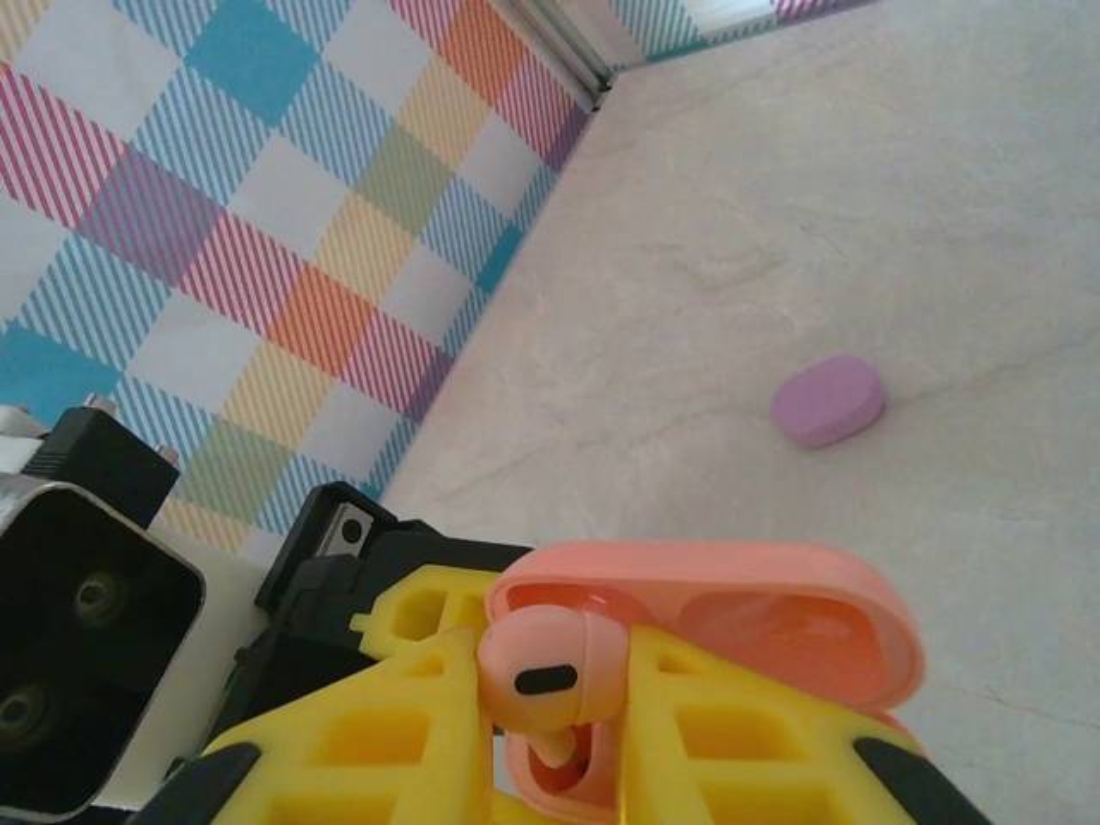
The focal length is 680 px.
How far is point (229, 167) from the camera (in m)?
0.613
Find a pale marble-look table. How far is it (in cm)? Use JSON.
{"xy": [858, 208], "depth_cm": 44.5}
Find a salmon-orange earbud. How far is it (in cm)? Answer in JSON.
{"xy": [543, 664], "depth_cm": 8.0}
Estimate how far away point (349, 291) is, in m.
0.703
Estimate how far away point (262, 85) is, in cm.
61.5
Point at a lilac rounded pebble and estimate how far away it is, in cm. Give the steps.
Pixel: (831, 399)
Edge pixels: (779, 427), (879, 377)
Apparent size = √((879 − 779)² + (427 − 377)²) = 112 px
True size ≈ 5.8 cm
Depth = focal length × true size ÷ apparent size = 680 × 5.8 ÷ 112 = 35.2 cm
